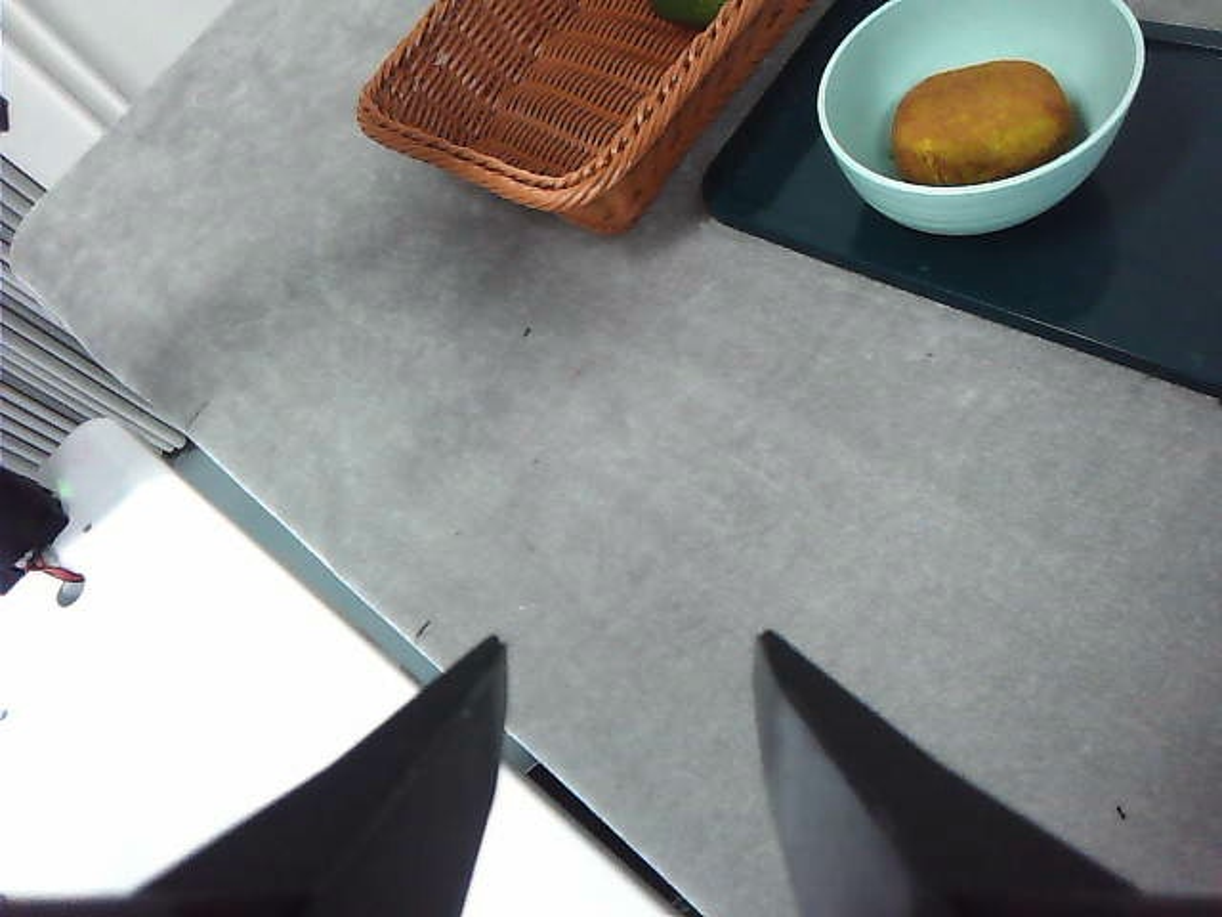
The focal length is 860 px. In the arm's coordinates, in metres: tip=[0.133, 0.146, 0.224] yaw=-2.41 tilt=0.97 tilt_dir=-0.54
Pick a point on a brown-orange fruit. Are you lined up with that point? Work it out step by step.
Brown-orange fruit: at (984, 119)
Going straight down, the gripper lands at: (866, 840)
Gap right in the picture ≈ 0.088 m
Gap up in the picture ≈ 0.252 m
Picture right, in the arm's axes = (cos(yaw), sin(yaw)) = (cos(-2.41), sin(-2.41)) = (-0.744, -0.668)
Picture up, in the arm's axes = (-sin(yaw), cos(yaw)) = (0.668, -0.744)
Move = gap right × picture right + gap up × picture up = 0.088 × (-0.744, -0.668) + 0.252 × (0.668, -0.744) = (0.103, -0.246) m
New position = tip + move = (0.133, 0.146) + (0.103, -0.246) = (0.236, -0.100) m
Length of the move = √(0.103² + (-0.246)²) = 0.267 m
Lined up (within 0.02 m)? 0.267 ≥ 0.02, so no
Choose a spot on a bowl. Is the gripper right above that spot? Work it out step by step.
Bowl: at (877, 115)
Going straight down, the gripper lands at: (866, 840)
Gap right in the picture ≈ 0.049 m
Gap up in the picture ≈ 0.292 m
Picture right, in the arm's axes = (cos(yaw), sin(yaw)) = (cos(-2.41), sin(-2.41)) = (-0.744, -0.668)
Picture up, in the arm's axes = (-sin(yaw), cos(yaw)) = (0.668, -0.744)
Move = gap right × picture right + gap up × picture up = 0.049 × (-0.744, -0.668) + 0.292 × (0.668, -0.744) = (0.159, -0.250) m
New position = tip + move = (0.133, 0.146) + (0.159, -0.250) = (0.292, -0.104) m
Length of the move = √(0.159² + (-0.250)²) = 0.296 m
Lined up (within 0.02 m)? 0.296 ≥ 0.02, so no
